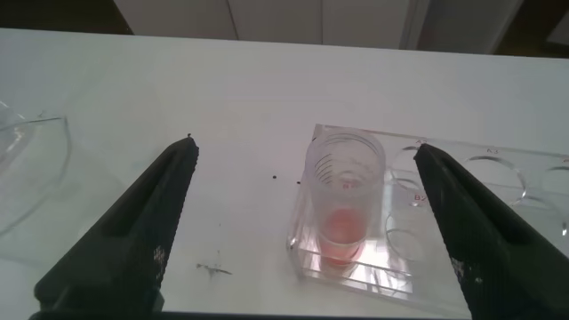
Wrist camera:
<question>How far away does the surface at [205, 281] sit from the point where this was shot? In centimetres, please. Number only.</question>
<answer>20.6</answer>
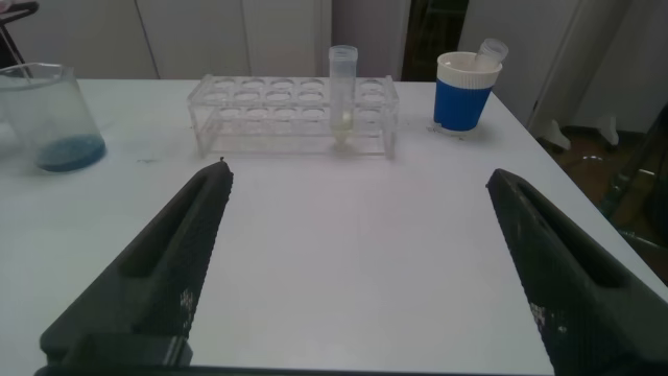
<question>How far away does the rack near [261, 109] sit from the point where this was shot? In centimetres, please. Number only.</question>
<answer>39.3</answer>
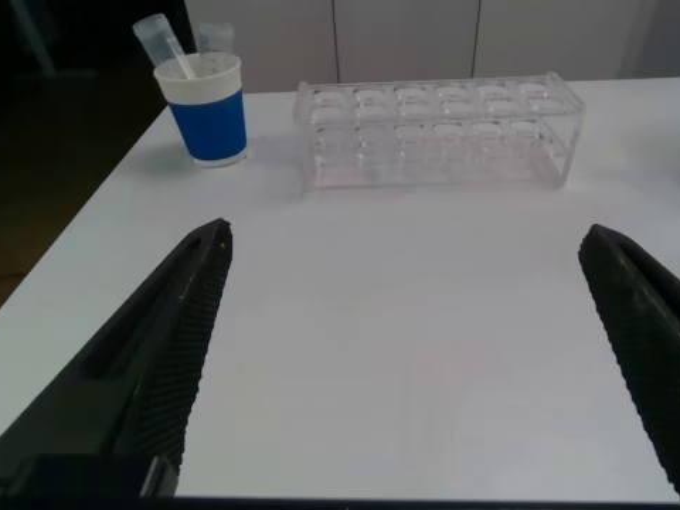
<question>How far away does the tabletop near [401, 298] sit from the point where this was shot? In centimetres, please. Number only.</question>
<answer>31.2</answer>
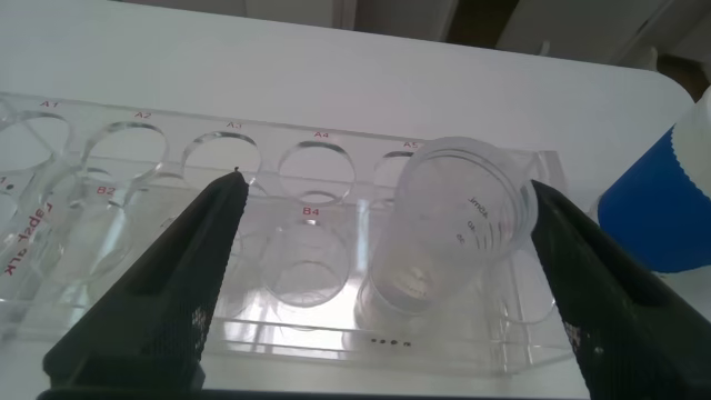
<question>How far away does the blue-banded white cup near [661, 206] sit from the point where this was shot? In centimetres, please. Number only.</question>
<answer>17.4</answer>
